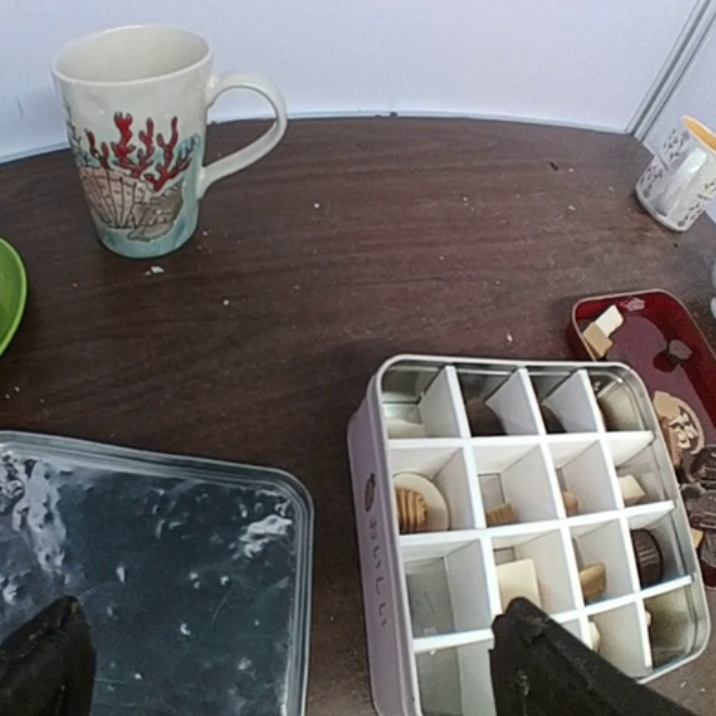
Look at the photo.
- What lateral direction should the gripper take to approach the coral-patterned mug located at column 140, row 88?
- left
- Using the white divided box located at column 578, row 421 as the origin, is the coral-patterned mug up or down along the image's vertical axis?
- up
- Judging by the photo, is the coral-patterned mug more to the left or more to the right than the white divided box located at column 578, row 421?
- left
